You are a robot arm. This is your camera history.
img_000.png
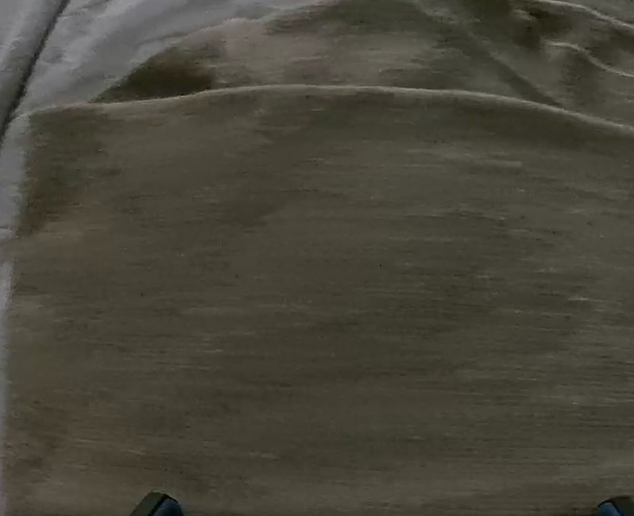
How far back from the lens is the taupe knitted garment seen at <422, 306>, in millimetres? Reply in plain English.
The taupe knitted garment seen at <422, 306> lies at roughly 114 mm from the camera.
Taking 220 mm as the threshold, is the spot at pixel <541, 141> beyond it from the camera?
no
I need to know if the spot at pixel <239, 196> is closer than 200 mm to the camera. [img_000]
yes
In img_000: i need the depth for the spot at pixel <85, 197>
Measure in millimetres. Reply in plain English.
Measured from the camera, the spot at pixel <85, 197> is 144 mm away.
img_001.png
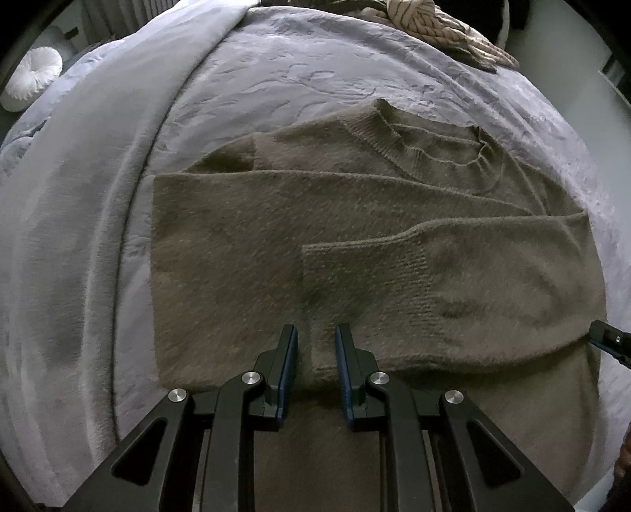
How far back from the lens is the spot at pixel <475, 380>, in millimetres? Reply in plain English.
The camera sees the spot at pixel <475, 380> at a depth of 115 mm.
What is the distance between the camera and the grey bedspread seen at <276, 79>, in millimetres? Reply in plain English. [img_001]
The scene depth at the grey bedspread seen at <276, 79> is 203 mm.
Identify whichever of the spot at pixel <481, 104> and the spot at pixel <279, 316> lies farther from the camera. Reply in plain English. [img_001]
Of the two, the spot at pixel <481, 104> and the spot at pixel <279, 316>, the farther is the spot at pixel <481, 104>.
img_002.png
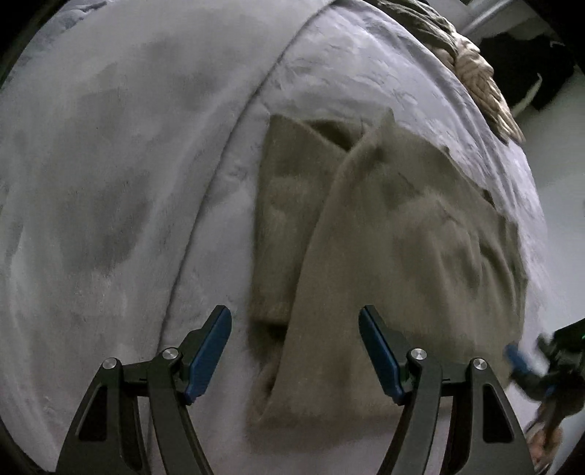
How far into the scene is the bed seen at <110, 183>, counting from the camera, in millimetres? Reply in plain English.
From the look of it, the bed seen at <110, 183> is 106 mm from the camera.
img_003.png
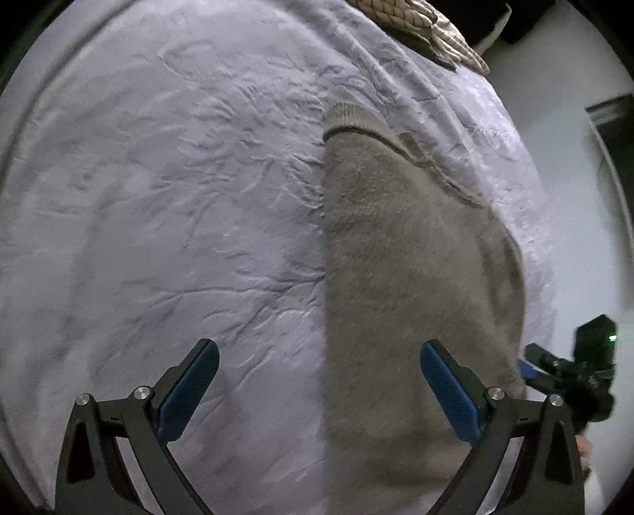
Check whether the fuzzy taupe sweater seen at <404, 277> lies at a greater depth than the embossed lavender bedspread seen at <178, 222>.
yes
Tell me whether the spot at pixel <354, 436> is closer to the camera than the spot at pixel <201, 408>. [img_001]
no
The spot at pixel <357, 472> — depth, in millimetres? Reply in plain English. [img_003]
The camera is separated from the spot at pixel <357, 472> by 126 mm.
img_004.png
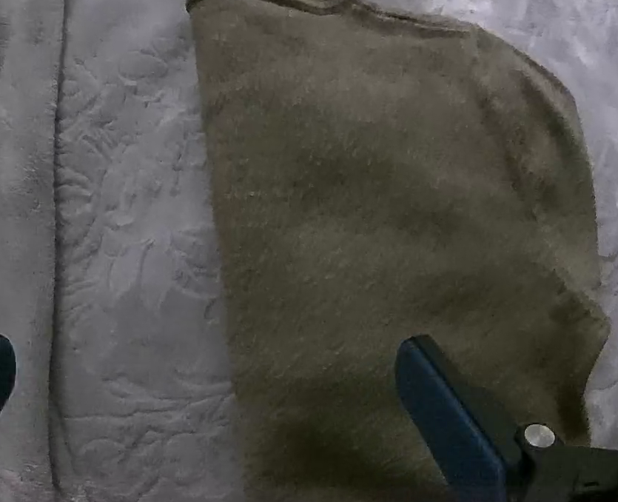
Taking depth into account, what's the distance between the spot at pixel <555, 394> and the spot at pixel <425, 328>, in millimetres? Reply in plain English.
Taking depth into account, the spot at pixel <555, 394> and the spot at pixel <425, 328> are 96 mm apart.
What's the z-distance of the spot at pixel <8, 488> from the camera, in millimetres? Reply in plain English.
The estimated depth of the spot at pixel <8, 488> from the camera is 147 mm.
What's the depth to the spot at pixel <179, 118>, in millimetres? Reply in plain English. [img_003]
The spot at pixel <179, 118> sits 121 mm from the camera.
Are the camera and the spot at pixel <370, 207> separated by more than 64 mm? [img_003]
yes
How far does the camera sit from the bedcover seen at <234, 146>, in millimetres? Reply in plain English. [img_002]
The distance between the lens and the bedcover seen at <234, 146> is 151 mm.
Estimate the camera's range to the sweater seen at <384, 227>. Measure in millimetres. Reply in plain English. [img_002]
Measured from the camera, the sweater seen at <384, 227> is 162 mm away.
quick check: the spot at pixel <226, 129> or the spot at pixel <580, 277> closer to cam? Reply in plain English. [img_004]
Weighing the spot at pixel <226, 129> against the spot at pixel <580, 277> for camera distance, the nearer is the spot at pixel <226, 129>.
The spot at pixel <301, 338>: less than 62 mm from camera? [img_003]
no
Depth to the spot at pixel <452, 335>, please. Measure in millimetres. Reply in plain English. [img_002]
From the look of it, the spot at pixel <452, 335> is 152 mm from the camera.
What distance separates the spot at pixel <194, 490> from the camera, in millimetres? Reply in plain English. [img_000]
Along the camera's viewing axis, the spot at pixel <194, 490> is 102 mm out.
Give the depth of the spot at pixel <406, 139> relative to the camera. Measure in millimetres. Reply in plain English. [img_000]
The spot at pixel <406, 139> has a depth from the camera of 134 mm.
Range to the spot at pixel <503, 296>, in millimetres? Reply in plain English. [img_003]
The distance from the camera to the spot at pixel <503, 296> is 188 mm.
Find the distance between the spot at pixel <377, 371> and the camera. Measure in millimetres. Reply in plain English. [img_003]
Measured from the camera, the spot at pixel <377, 371> is 134 mm away.
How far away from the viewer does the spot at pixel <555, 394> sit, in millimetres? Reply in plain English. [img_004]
The spot at pixel <555, 394> is at a depth of 207 mm.
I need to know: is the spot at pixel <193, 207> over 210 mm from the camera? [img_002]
no
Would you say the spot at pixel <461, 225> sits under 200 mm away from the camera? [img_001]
yes
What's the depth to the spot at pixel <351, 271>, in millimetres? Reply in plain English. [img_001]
The spot at pixel <351, 271> appears at a camera distance of 131 mm.
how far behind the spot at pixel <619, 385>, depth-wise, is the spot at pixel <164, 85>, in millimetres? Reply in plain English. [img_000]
How much farther the spot at pixel <164, 85> is than the spot at pixel <619, 385> from the camera: 65 mm.
